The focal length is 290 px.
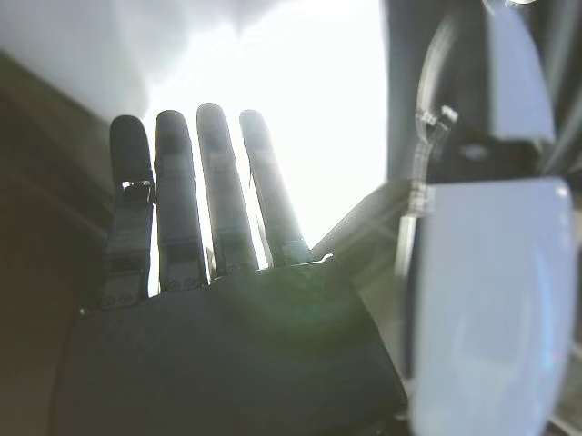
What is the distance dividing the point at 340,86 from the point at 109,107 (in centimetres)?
44.5

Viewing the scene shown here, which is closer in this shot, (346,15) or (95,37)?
(95,37)

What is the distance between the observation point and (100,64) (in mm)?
319

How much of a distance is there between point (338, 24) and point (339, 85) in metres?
0.11

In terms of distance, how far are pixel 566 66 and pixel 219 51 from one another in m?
0.86

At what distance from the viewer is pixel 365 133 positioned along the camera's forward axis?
0.76 metres

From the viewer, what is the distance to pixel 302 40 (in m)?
0.48

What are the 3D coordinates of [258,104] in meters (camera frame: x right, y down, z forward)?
(-0.060, -0.207, 0.485)

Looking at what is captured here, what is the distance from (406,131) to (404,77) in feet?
0.59

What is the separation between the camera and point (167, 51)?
35.4 centimetres

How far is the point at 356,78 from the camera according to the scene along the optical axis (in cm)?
63.1

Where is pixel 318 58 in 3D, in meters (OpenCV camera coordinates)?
(0.045, -0.311, 0.526)

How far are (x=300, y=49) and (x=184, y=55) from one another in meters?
0.21

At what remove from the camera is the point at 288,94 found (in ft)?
1.70

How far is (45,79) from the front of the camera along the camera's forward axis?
302 mm

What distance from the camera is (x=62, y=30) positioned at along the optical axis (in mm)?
288

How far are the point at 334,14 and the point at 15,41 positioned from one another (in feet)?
1.52

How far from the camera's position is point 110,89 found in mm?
336

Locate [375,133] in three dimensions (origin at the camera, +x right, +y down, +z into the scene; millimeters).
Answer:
(222, -253, 786)
